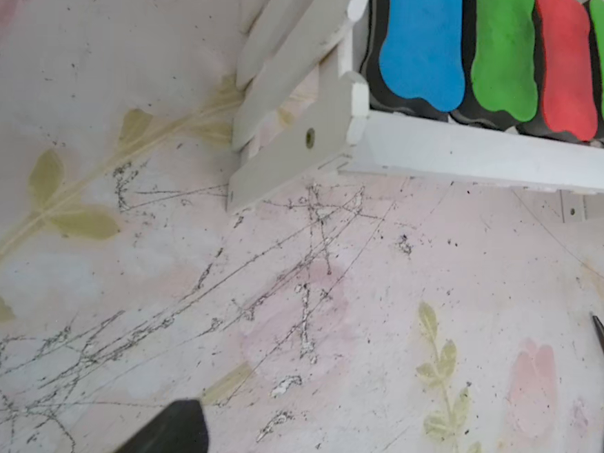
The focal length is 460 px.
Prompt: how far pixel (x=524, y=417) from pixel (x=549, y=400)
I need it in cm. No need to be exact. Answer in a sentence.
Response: The distance separating pixel (x=524, y=417) and pixel (x=549, y=400) is roughly 3 centimetres.

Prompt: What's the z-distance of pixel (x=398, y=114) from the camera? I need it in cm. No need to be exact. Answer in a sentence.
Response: The estimated depth of pixel (x=398, y=114) from the camera is 17 centimetres.

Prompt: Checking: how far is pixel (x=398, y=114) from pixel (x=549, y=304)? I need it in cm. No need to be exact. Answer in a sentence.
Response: The straight-line distance between pixel (x=398, y=114) and pixel (x=549, y=304) is 27 centimetres.

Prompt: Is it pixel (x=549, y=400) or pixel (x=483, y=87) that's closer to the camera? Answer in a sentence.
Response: Of the two, pixel (x=549, y=400) and pixel (x=483, y=87), the one nearest the camera is pixel (x=483, y=87).

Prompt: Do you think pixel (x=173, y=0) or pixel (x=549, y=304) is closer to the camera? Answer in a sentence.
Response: In the depth comparison of pixel (x=173, y=0) and pixel (x=549, y=304), the closer one is pixel (x=173, y=0).

